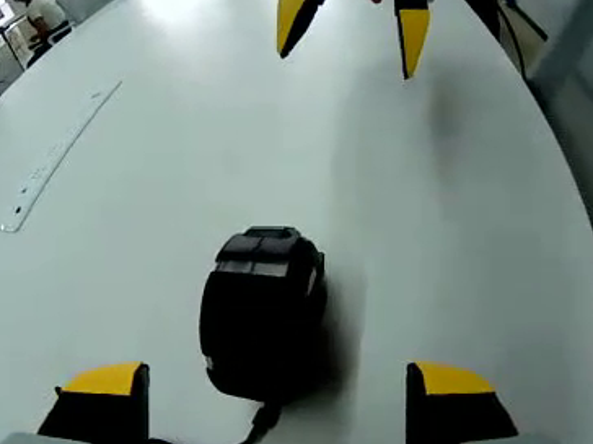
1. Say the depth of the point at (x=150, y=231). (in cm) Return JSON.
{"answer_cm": 26.4}
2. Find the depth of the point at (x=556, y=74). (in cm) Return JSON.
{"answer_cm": 27.6}
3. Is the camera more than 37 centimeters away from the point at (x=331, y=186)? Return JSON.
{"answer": false}
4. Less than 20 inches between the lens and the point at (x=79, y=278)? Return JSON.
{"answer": true}
